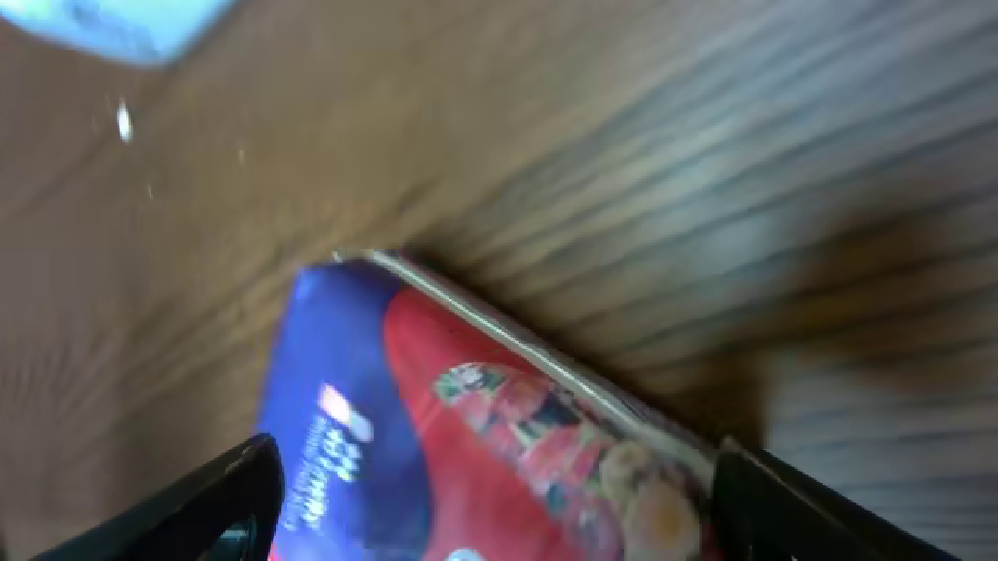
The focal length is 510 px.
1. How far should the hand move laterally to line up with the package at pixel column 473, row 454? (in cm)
Left by 0.4 cm
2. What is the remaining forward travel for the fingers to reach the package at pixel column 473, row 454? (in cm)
~0.6 cm
